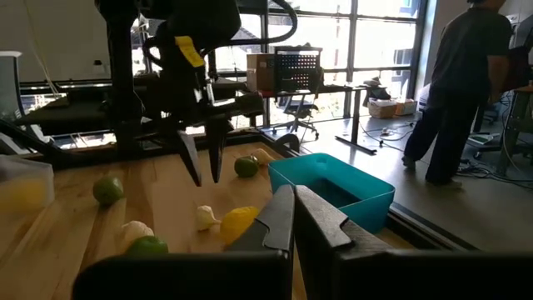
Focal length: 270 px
Answer left or right: which side of the smaller garlic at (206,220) is the hand on in the photo?
Answer:
right
If the goal is clearance from the blue bin at (369,205), is the correct sideways move for the gripper right or left?
Answer:
left
